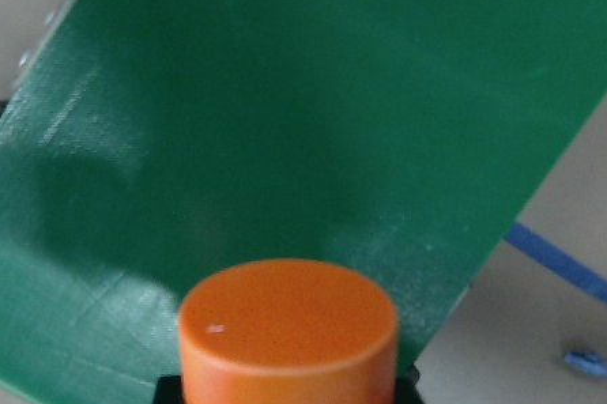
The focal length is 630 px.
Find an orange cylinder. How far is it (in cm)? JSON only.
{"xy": [287, 340], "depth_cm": 12.3}
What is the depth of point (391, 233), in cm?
19.6
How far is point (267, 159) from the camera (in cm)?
19.1
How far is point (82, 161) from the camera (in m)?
0.188
